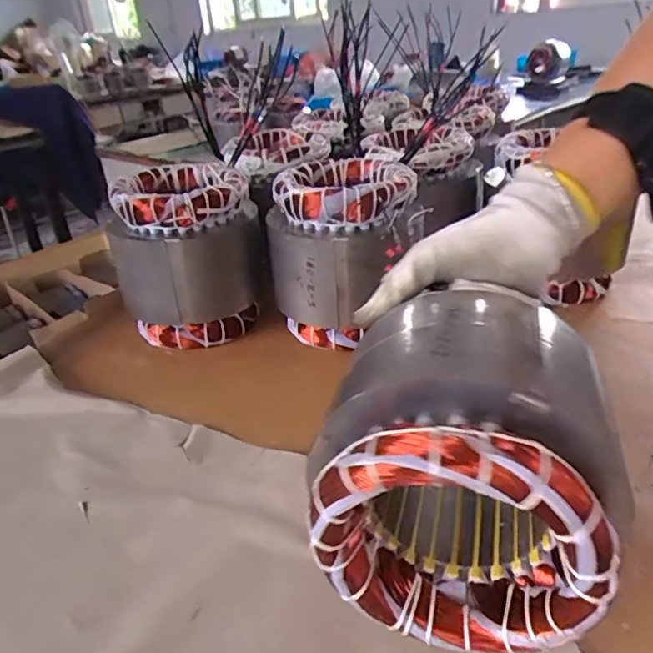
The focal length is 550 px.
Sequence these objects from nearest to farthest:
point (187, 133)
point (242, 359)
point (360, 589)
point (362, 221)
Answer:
point (360, 589), point (362, 221), point (242, 359), point (187, 133)

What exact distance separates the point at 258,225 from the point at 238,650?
393mm

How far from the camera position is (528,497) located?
206mm

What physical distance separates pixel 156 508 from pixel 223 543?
2.52 inches

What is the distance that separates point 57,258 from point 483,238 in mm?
1809

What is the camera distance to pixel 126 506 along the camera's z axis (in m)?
0.383

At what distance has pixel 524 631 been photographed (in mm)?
249

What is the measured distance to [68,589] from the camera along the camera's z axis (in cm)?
32.7

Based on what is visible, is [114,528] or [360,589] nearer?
[360,589]

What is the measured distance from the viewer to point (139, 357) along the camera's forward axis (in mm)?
562

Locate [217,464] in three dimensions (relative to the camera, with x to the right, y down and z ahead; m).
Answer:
(-0.083, 0.105, 0.415)

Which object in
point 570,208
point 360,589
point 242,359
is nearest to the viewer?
point 360,589

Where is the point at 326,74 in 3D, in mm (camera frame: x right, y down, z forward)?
(-1, -1021, 2227)

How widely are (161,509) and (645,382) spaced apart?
40.0 centimetres

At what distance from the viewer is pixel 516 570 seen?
0.893ft

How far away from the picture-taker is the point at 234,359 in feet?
1.838

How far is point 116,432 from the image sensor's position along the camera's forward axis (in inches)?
17.91

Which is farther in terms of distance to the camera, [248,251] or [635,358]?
[248,251]

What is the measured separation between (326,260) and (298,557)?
0.255 metres

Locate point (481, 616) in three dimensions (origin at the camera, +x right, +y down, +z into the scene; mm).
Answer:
(76, 142, 267)

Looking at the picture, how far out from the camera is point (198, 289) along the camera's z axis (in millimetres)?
540

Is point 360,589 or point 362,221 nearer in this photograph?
point 360,589

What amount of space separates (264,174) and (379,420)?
17.72 inches
